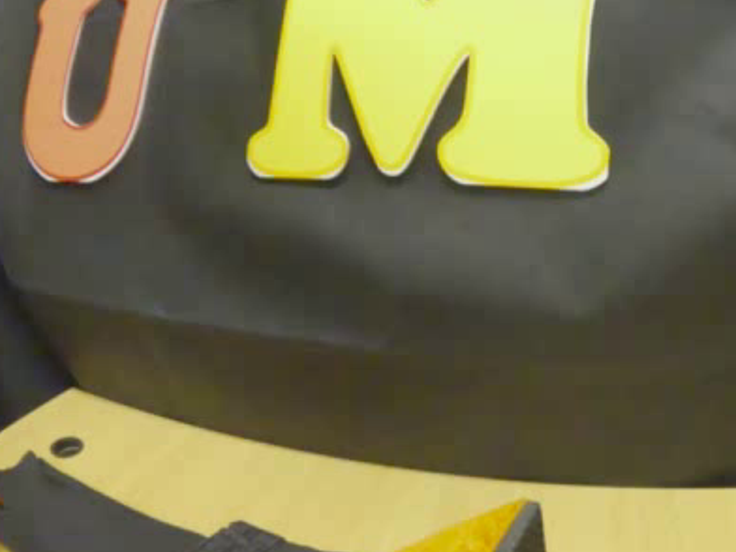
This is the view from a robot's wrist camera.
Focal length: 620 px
the surface at [673, 430] depth value (cm): 62.5
the surface at [353, 487] depth (from camera) (cm): 75.5
estimated depth of the surface at [291, 30] (cm): 66.4
